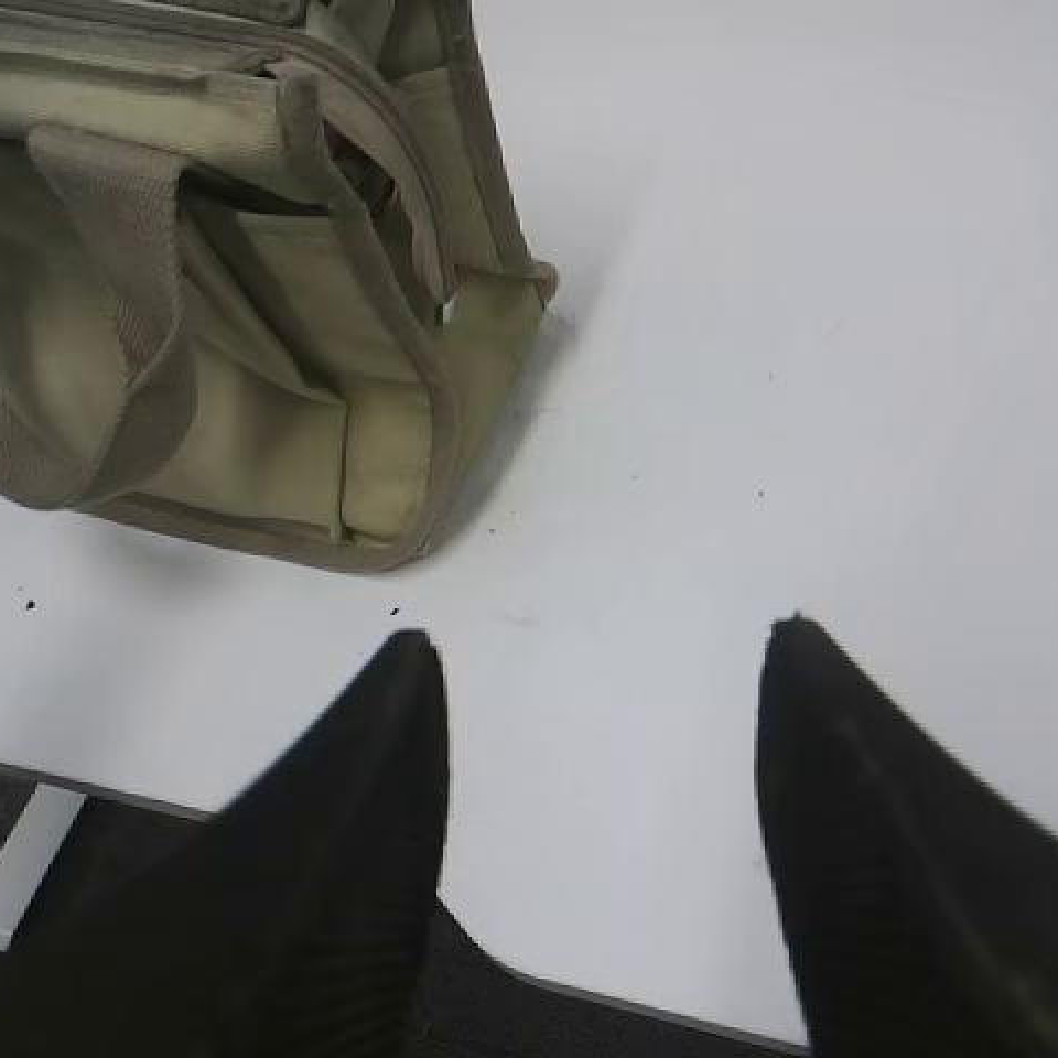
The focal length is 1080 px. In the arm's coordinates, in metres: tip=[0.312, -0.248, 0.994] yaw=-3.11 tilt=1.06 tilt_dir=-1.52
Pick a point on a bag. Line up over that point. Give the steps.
Bag: pixel (225, 292)
Where the gripper would land: (630, 1056)
Gap right in the picture ≈ -0.108 m
Gap up in the picture ≈ 0.180 m
Picture right, in the arm's axes = (cos(yaw), sin(yaw)) = (cos(-3.11), sin(-3.11)) = (-1.000, -0.032)
Picture up, in the arm's axes = (-sin(yaw), cos(yaw)) = (0.032, -1.000)
Move = gap right × picture right + gap up × picture up = -0.108 × (-1.000, -0.032) + 0.180 × (0.032, -1.000) = (0.114, -0.177) m
Target = tip + move = (0.312, -0.248) + (0.114, -0.177) = (0.426, -0.425) m
Distance to move = √(0.114² + (-0.177)²) = 0.211 m
Already lined up (within 0.02 m)? 0.211 ≥ 0.02, so no
